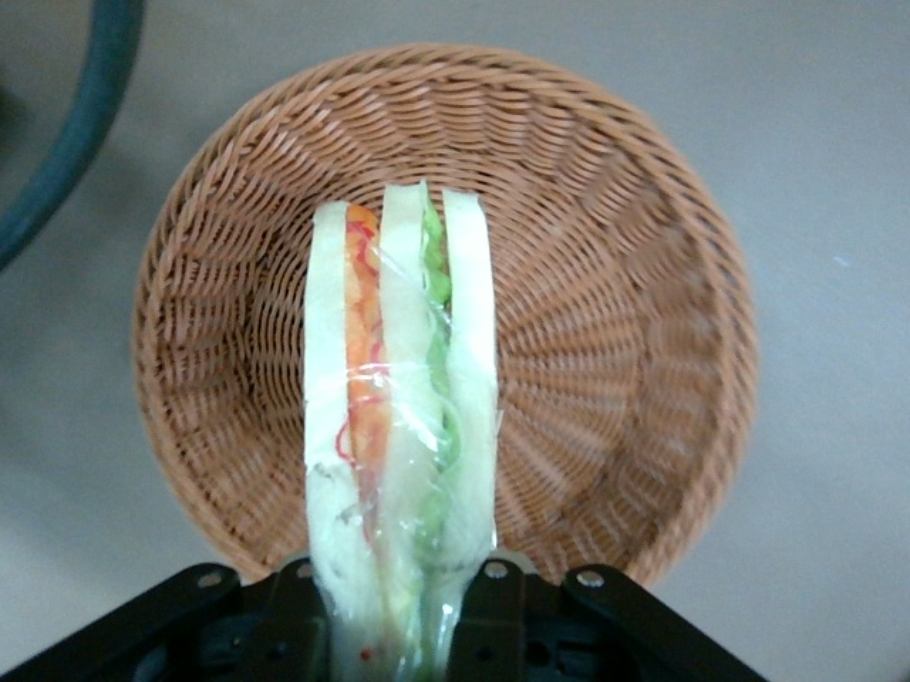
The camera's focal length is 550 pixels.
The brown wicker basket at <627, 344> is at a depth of 287 mm.
